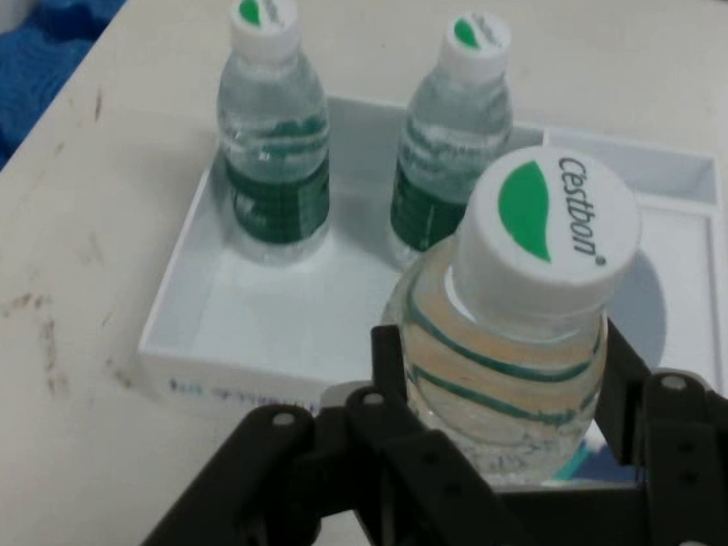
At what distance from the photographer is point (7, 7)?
69.4 centimetres

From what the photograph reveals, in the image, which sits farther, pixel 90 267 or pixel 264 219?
pixel 90 267

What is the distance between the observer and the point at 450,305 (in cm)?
15.9

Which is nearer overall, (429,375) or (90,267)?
(429,375)

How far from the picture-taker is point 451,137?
0.393 meters

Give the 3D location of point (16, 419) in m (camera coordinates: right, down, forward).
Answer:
(-0.196, 0.083, 0.447)

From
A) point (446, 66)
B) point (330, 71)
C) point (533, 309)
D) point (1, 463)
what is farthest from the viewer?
point (330, 71)

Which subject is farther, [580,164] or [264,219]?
[264,219]

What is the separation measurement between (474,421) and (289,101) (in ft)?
0.845

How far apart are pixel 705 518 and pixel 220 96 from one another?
13.43 inches

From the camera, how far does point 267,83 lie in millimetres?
381

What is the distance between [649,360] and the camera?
0.403 metres

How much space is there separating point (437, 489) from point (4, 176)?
51.0 cm

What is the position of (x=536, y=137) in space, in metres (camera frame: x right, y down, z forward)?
(0.107, -0.084, 0.484)

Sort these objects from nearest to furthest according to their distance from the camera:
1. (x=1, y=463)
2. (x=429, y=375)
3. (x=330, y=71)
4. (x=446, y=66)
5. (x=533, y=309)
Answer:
(x=533, y=309) < (x=429, y=375) < (x=446, y=66) < (x=1, y=463) < (x=330, y=71)

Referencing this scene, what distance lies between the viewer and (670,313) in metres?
0.419

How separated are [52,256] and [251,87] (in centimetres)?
20.7

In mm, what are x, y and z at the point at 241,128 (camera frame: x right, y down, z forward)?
(-62, -73, 398)

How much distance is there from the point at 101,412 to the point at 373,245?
19.6 cm

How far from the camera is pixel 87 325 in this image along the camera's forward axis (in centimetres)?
48.1

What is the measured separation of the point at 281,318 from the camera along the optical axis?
485 mm

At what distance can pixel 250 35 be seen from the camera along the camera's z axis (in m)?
0.357

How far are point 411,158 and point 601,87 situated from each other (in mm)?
267
